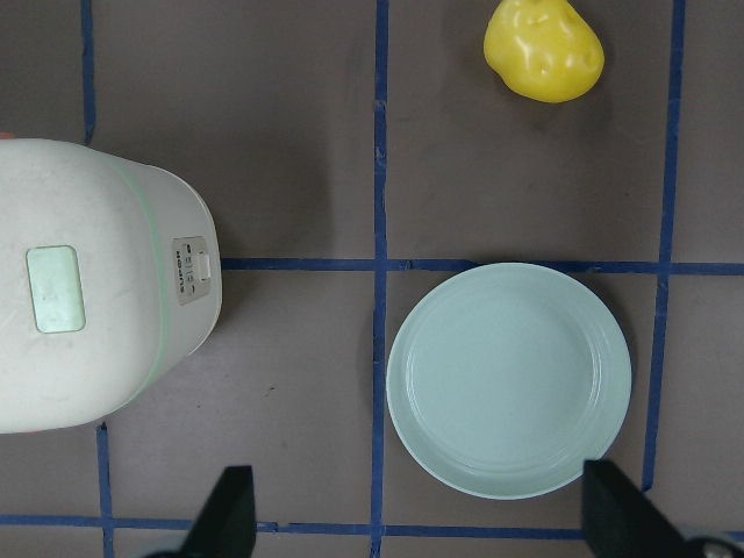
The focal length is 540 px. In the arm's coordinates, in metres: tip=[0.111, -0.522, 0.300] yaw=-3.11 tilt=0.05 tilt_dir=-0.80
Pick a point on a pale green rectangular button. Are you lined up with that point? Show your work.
Pale green rectangular button: pixel (52, 266)
Where the gripper would land: (403, 331)
Error right in the picture ~ -0.182 m
Error up in the picture ~ 0.062 m
Picture right, in the arm's axes = (cos(yaw), sin(yaw)) = (cos(-3.11), sin(-3.11)) = (-1.000, -0.032)
Picture up, in the arm's axes = (-sin(yaw), cos(yaw)) = (0.032, -1.000)
Move = error right * picture right + error up * picture up = -0.182 * (-1.000, -0.032) + 0.062 * (0.032, -1.000) = (0.184, -0.056) m
Target = tip + move = (0.111, -0.522) + (0.184, -0.056) = (0.295, -0.578) m
Length of the move = sqrt(0.184**2 + (-0.056)**2) = 0.192 m
Lined up (within 0.02 m)? 0.192 >= 0.02, so no
